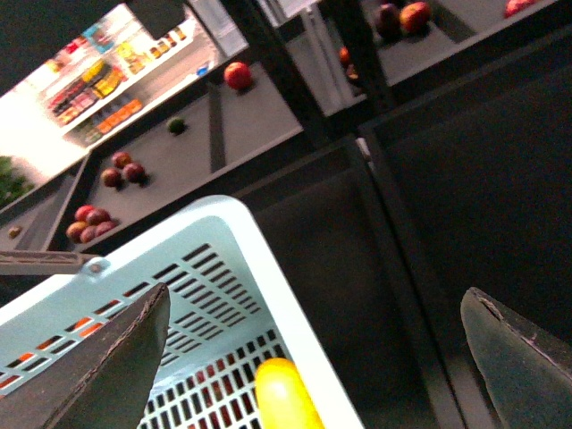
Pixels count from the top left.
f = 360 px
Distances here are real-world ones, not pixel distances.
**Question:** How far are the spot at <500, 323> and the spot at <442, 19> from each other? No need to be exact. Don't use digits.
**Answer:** one hundred eleven centimetres

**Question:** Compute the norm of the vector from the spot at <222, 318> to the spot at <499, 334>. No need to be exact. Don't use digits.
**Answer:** thirty-three centimetres

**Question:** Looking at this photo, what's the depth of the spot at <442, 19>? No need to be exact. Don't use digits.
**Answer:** ninety-six centimetres

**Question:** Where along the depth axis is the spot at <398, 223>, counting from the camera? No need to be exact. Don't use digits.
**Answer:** sixty centimetres

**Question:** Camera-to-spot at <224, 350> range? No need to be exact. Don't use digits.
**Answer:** forty-three centimetres

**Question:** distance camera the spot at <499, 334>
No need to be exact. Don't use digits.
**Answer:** eight centimetres

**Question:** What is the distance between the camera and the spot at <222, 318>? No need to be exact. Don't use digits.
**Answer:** thirty-eight centimetres

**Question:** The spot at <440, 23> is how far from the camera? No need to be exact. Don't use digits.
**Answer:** ninety-seven centimetres

